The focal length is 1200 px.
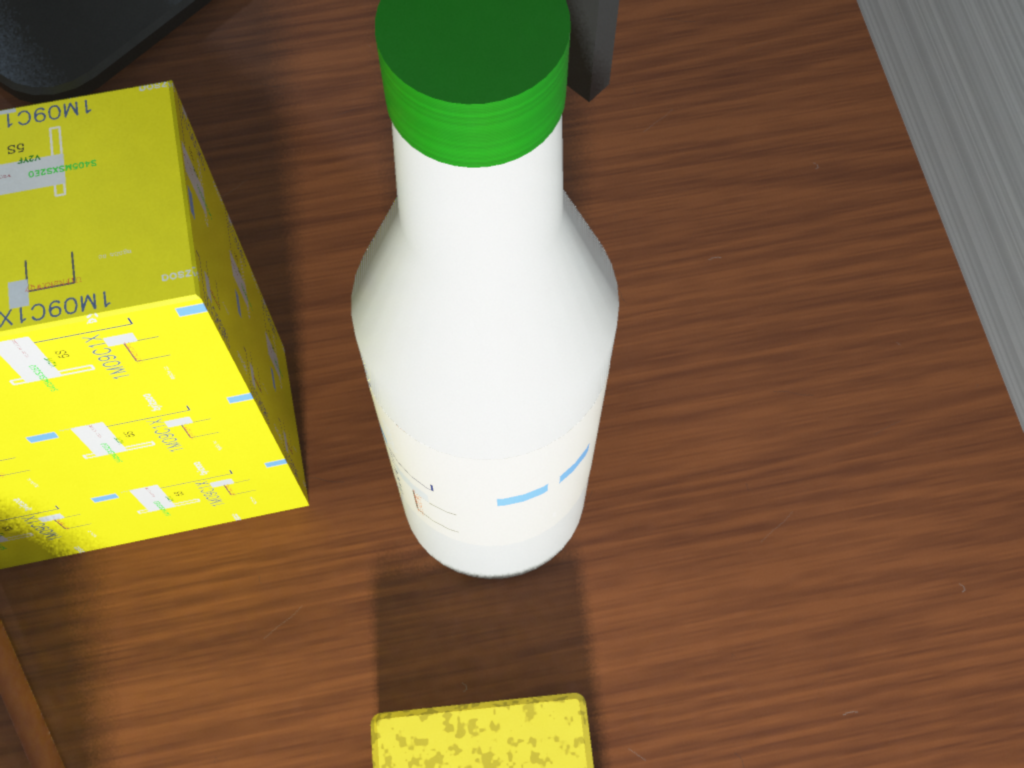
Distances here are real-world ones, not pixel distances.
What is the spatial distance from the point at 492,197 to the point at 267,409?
151 millimetres

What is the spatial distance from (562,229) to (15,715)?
241 millimetres

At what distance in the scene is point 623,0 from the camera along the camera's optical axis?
1.560 ft

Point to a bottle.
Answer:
(484, 286)

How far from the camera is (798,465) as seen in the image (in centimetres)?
40.0

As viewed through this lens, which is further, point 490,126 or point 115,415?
point 115,415

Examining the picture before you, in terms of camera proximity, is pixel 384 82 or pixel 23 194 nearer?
pixel 384 82

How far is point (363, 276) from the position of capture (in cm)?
26.0

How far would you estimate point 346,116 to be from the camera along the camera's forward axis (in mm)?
454

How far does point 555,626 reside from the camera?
379 millimetres

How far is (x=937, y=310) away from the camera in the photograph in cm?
42.2

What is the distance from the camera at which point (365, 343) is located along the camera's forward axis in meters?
0.261

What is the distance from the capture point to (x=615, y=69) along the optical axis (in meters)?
0.463

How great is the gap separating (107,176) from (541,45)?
128 millimetres

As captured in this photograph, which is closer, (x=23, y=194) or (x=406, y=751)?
(x=23, y=194)

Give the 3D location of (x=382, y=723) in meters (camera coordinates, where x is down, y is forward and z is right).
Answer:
(0.097, 0.343, -0.037)

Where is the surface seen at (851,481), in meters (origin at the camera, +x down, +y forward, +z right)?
(0.032, 0.398, 0.112)

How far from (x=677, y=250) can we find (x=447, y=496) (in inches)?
6.38
